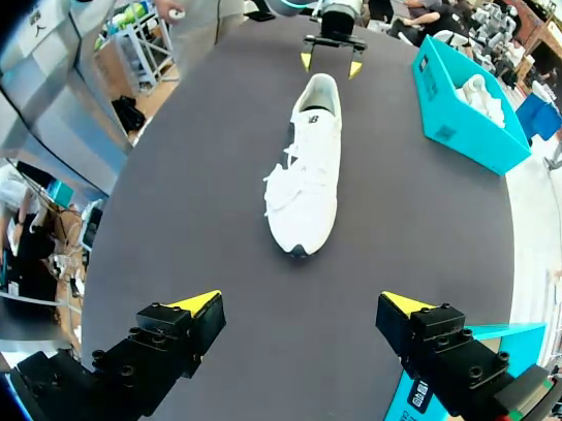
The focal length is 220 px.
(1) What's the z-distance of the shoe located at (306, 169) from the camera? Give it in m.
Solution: 0.285
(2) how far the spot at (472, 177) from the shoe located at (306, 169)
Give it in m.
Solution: 0.435
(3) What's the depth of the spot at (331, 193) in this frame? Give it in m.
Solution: 0.295
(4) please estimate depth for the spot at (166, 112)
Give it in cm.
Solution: 44.0
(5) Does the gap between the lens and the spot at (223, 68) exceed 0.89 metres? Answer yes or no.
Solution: No.
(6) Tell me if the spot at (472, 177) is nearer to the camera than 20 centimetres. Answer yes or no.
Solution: No.
